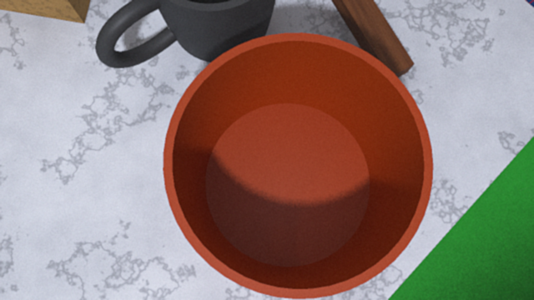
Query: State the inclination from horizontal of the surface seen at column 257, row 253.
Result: 0 deg.
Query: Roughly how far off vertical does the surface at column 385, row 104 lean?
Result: 3 deg.
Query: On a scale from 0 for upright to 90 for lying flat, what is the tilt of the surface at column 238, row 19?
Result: 1 deg.
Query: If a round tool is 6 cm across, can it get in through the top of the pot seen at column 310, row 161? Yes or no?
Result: Yes.
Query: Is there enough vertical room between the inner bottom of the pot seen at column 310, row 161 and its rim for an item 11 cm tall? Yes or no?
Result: No.
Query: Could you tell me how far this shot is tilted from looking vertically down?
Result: 12 deg.
